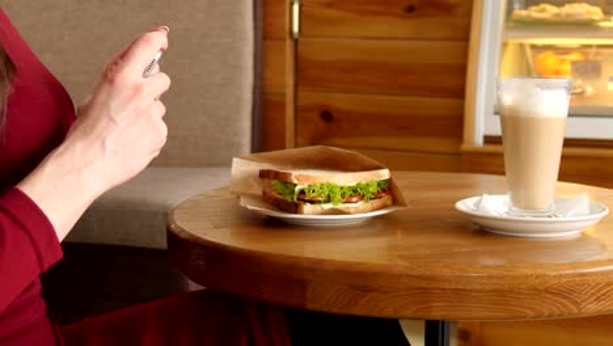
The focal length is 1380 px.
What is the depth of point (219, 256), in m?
1.383
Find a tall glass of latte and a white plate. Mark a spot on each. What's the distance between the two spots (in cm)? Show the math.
Tall glass of latte: pixel (532, 140), depth ≈ 147.4 cm
White plate: pixel (312, 218), depth ≈ 146.3 cm
Gap in the image plane ≈ 24.9 cm
Depth gap = 147.4 - 146.3 = 1.1 cm
Straight-line distance = sqrt(gap in the image plane^2 + depth gap^2) = sqrt(24.9^2 + 1.1^2) = 24.9 cm
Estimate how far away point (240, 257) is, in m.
1.365
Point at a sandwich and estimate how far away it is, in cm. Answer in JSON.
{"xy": [326, 190], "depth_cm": 147.6}
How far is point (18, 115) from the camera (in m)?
1.399
